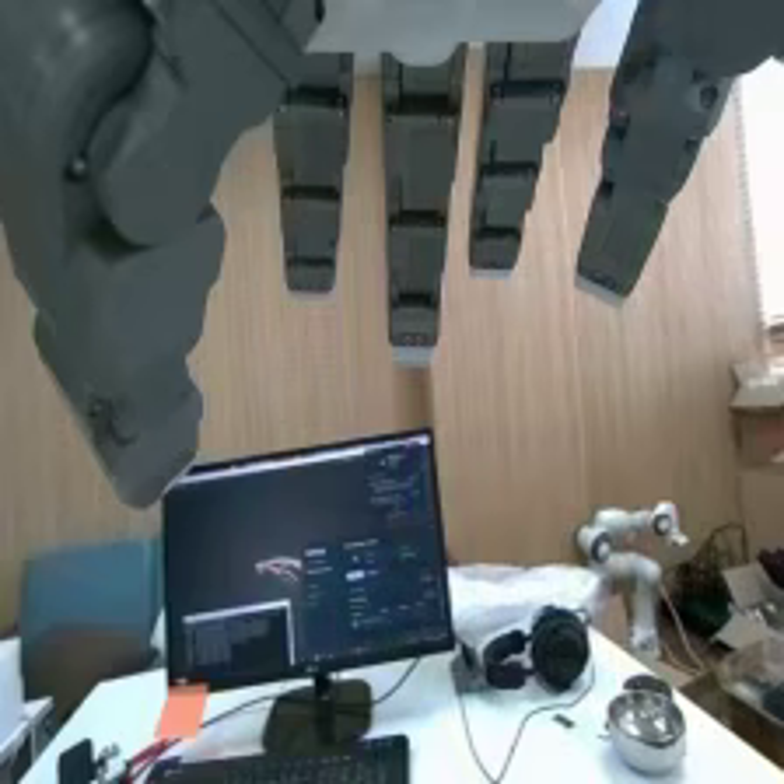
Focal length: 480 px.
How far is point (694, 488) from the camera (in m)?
2.960
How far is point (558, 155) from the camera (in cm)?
279.0
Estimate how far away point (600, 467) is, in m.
2.845
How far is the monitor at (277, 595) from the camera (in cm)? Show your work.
Real span: about 54.3 cm
Opposite edges: (166, 607), (444, 579)
Span in the image = sqrt((444 - 166)^2 + (607 - 579)^2) = 279 px
Distance from the camera = focal length * real span / span in the image = 480 * 54.3 / 279 = 93.4 cm
